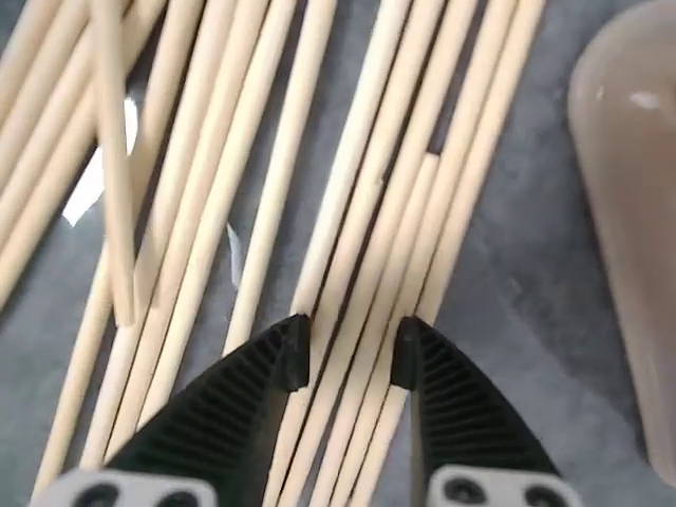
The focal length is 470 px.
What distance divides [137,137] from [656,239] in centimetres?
12.1

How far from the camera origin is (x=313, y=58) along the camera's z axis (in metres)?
0.103

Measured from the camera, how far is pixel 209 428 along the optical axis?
89 mm

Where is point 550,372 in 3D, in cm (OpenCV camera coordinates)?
(5.8, 3.4, 13.8)

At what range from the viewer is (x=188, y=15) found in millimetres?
99

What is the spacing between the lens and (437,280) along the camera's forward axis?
125 mm

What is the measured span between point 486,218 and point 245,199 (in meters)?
0.061

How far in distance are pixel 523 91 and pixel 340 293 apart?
0.065 m

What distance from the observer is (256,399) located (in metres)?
0.096

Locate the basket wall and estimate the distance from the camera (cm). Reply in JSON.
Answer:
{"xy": [634, 211], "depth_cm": 10.9}

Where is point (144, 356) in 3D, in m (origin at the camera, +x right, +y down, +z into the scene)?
(-0.054, 0.027, 0.126)

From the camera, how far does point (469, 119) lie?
4.36 inches

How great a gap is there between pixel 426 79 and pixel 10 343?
0.417 ft

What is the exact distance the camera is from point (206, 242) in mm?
115

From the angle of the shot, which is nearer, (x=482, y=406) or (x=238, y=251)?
(x=482, y=406)

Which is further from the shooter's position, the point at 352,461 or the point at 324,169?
the point at 352,461

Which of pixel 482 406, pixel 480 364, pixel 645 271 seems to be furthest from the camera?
pixel 480 364

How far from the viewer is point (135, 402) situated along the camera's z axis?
0.131 m
